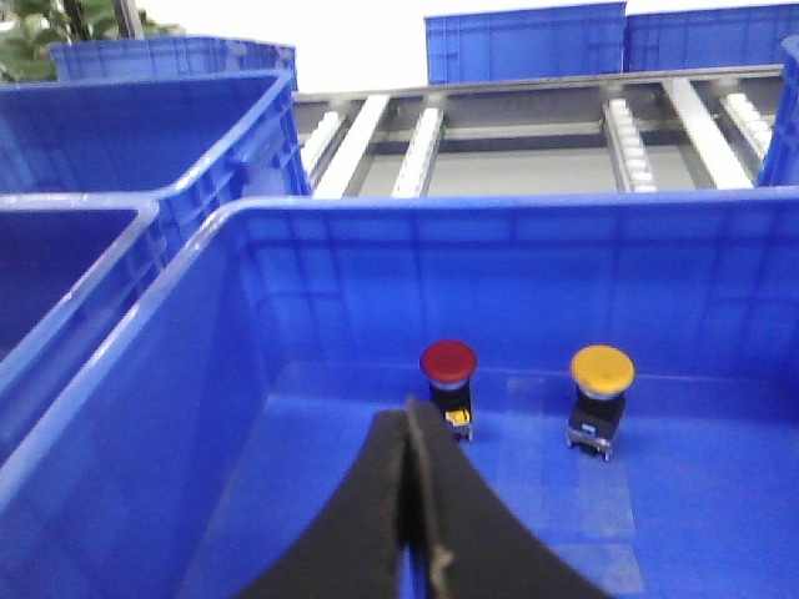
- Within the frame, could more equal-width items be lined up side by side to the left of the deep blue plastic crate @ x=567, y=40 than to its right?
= yes
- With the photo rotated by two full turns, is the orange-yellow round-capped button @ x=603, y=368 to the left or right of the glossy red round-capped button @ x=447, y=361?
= right
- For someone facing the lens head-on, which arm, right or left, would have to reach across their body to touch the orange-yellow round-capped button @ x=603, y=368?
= right
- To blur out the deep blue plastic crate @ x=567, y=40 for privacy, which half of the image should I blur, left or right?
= right
